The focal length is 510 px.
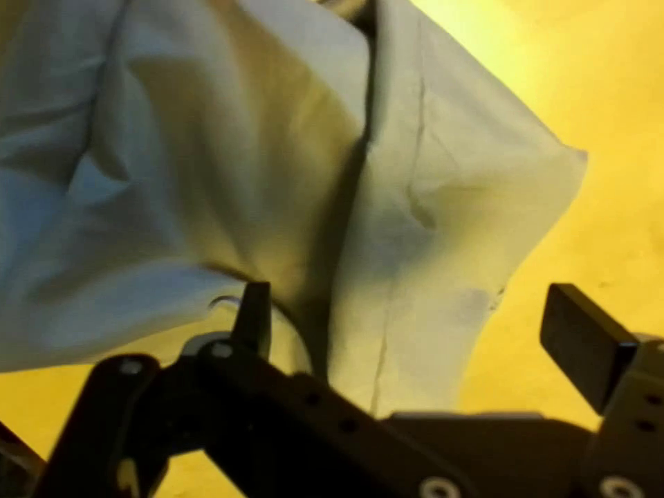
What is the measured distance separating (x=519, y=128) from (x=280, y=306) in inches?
5.04

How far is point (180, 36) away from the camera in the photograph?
0.182 m

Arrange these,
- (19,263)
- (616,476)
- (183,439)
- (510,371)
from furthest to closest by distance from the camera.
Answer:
1. (510,371)
2. (19,263)
3. (183,439)
4. (616,476)

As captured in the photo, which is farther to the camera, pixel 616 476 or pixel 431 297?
pixel 431 297

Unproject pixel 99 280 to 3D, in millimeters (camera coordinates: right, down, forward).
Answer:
(-88, 12, 188)

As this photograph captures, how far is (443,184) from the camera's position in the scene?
0.681ft

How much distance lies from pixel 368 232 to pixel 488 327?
0.148 metres

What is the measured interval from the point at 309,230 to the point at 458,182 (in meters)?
0.064

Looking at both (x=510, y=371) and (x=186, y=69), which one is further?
(x=510, y=371)

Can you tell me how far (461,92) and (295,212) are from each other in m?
0.081

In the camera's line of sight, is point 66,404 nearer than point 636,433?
No

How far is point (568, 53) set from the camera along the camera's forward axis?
0.833 ft

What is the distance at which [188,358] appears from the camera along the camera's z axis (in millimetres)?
118

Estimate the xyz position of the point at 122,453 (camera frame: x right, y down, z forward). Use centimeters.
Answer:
(-3.5, 3.4, 8.3)

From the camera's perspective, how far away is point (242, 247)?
0.701 ft

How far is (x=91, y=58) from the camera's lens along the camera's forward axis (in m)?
0.180

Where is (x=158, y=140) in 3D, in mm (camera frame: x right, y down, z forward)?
(-65, -41, 188)

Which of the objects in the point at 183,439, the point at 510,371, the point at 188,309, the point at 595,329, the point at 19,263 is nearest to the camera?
the point at 183,439

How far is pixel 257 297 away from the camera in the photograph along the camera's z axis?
0.470 ft

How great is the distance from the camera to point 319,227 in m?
0.215

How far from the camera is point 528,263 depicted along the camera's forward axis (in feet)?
0.995

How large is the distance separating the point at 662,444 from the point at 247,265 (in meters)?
0.163

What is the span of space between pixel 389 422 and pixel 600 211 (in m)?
0.249
